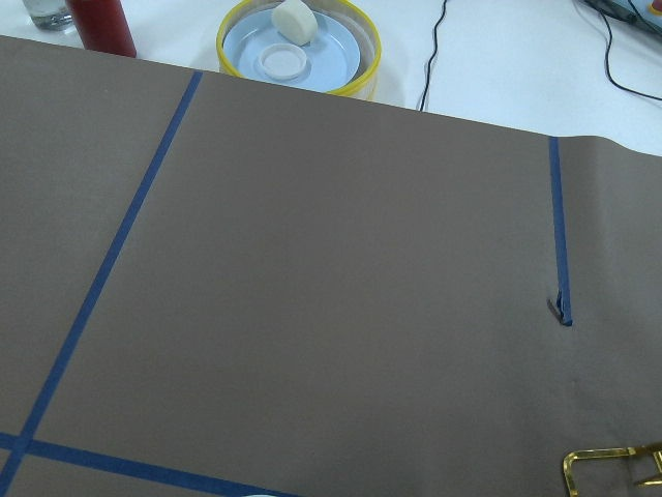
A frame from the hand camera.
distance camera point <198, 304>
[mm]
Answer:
Point <198, 304> sits about 404 mm away.
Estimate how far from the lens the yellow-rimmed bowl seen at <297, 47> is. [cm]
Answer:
That's 65.3 cm.
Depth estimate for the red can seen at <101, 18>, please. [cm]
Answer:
I'd say 59.3 cm.
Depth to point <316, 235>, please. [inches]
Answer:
Roughly 17.5 in from the viewpoint.
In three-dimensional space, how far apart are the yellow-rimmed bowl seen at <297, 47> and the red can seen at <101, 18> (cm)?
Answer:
That's roughly 24.6 cm.
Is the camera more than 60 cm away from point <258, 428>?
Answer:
No.
